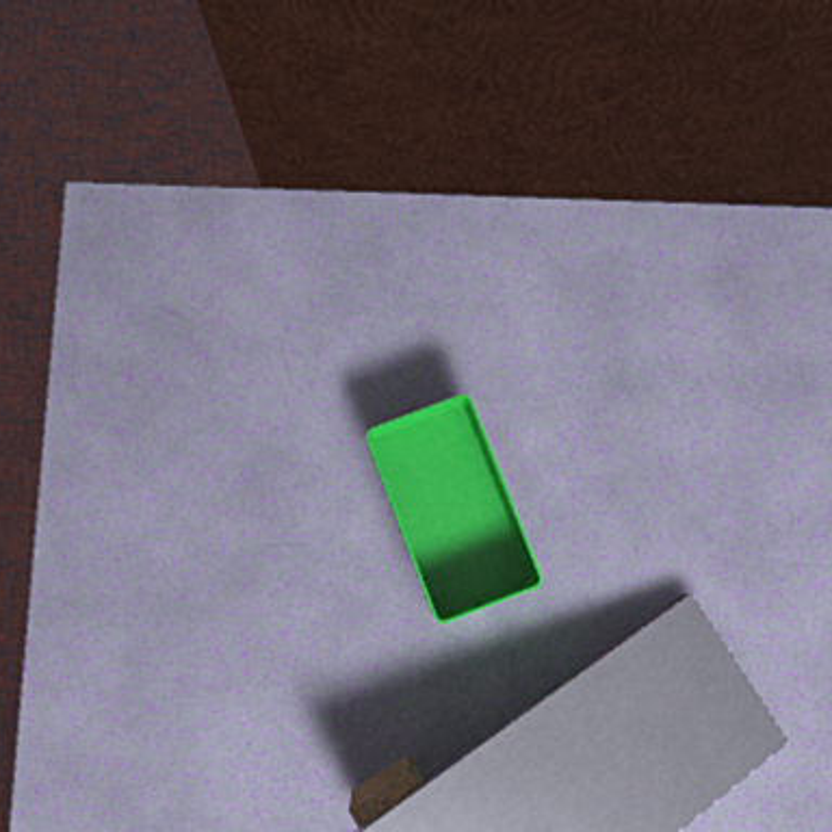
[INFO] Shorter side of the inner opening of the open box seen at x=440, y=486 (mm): 57
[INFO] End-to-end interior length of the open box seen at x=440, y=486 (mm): 106
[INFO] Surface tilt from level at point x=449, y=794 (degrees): 14
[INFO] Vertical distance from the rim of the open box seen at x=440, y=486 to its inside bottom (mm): 32
